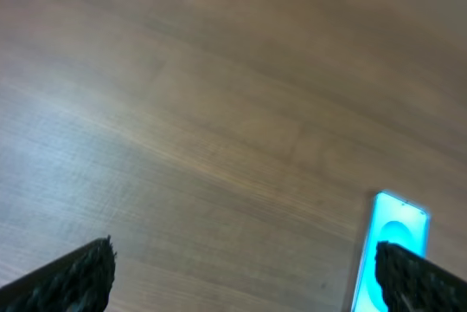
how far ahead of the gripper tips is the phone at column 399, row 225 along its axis 17.3cm
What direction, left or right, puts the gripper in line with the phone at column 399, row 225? Right
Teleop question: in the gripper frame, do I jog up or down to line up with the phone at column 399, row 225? Down
